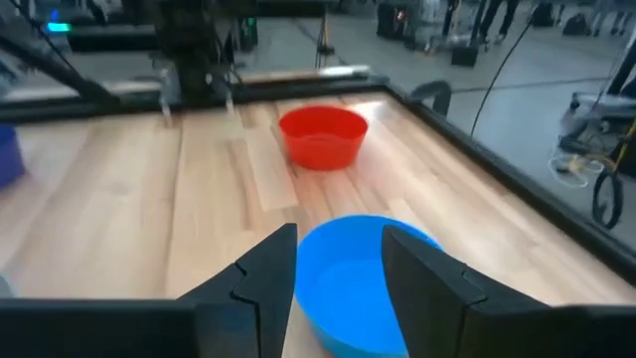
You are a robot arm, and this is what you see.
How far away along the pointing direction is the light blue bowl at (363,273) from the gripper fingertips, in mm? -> 141 millimeters
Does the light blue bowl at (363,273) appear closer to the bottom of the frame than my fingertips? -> yes
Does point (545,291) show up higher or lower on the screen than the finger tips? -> lower
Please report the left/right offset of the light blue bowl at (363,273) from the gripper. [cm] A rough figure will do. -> 3 centimeters right
